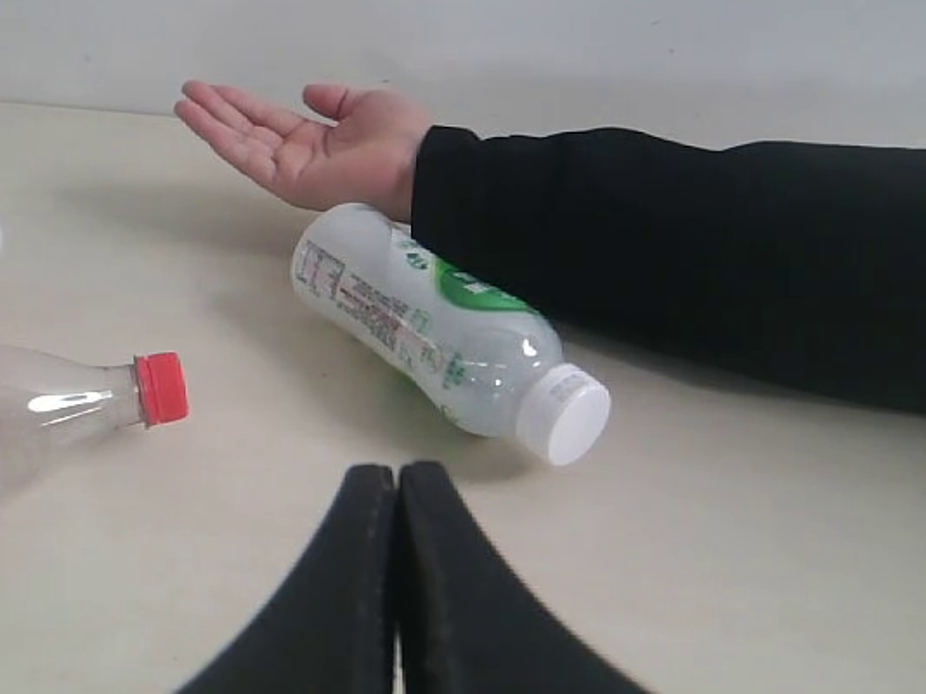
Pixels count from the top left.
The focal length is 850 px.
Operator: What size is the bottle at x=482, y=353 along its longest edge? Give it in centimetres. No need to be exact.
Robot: Measured along its longest side, the bottle at x=482, y=353 is about 17 cm.
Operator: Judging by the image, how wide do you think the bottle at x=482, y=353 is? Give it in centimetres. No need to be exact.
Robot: The estimated width of the bottle at x=482, y=353 is 5 cm.
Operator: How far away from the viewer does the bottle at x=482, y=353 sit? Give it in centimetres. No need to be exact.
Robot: From where the picture was taken, the bottle at x=482, y=353 is about 36 cm away.
